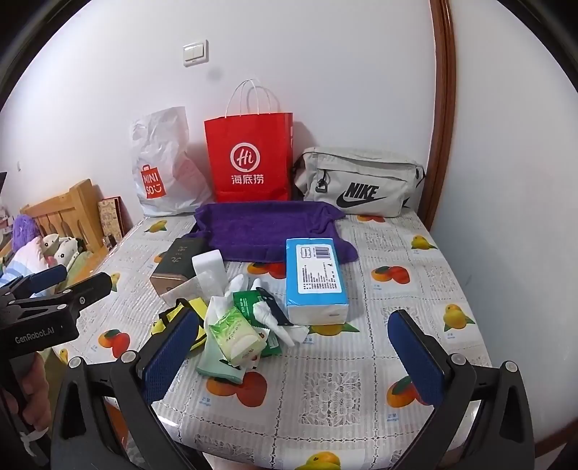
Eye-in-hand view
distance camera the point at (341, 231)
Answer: Depth: 54.7 centimeters.
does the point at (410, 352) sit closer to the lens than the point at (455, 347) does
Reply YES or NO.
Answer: YES
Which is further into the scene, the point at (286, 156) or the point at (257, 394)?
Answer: That would be the point at (286, 156).
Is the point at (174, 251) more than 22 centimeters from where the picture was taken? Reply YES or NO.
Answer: YES
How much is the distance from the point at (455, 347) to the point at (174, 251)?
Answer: ~53.3 centimeters
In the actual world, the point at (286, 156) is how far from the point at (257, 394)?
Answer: The distance is about 53.8 centimeters.
